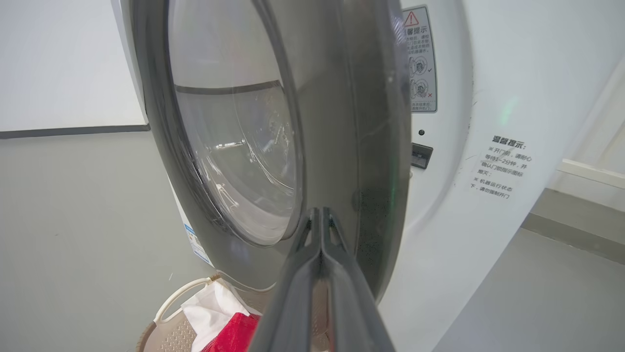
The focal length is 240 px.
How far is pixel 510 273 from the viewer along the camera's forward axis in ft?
2.180

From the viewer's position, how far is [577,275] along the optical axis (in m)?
0.660

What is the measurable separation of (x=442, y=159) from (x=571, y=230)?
99.3cm

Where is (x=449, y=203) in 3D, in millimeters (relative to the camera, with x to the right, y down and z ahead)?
(138, 7, 238)

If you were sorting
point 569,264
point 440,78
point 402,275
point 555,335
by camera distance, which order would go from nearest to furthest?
point 440,78, point 402,275, point 555,335, point 569,264

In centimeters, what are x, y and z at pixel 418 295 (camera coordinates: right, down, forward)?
(13.4, 12.4, 29.8)

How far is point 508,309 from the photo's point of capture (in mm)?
575

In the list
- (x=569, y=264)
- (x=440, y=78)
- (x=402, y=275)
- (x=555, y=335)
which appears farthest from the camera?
(x=569, y=264)

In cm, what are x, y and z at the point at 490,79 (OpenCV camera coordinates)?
(13.3, -8.7, 17.3)

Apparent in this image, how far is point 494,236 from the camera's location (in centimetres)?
21.9

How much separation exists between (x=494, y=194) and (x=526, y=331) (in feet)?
1.865

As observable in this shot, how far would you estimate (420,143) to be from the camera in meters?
0.232

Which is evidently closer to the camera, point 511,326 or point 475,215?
point 475,215

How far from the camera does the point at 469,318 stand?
55.7cm

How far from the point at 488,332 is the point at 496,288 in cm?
14.3

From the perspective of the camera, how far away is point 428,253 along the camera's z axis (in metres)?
0.274

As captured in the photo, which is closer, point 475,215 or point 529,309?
point 475,215

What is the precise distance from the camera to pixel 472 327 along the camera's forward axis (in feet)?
1.767

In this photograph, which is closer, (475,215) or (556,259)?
(475,215)

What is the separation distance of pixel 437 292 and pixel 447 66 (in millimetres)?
239

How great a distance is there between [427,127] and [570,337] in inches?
27.36

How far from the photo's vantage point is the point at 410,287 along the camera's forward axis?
303 mm

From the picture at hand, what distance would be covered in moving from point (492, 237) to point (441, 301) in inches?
4.20
